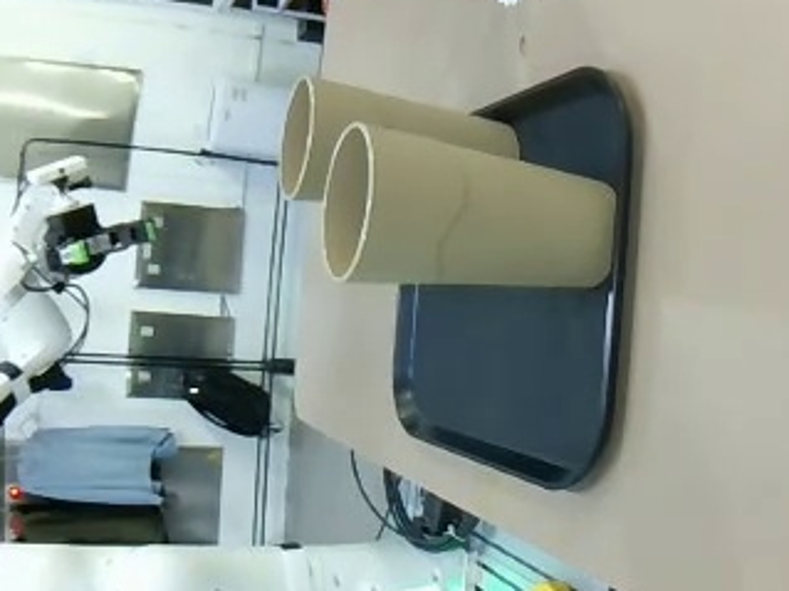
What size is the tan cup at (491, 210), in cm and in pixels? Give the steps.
Real size ≈ 16.5 cm
Edge pixels: (325, 200), (611, 218)
Size in pixels = √((611 - 325)² + (218 - 200)²) = 287 px
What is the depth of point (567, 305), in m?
0.56
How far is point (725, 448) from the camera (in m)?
0.43
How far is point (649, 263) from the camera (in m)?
0.49
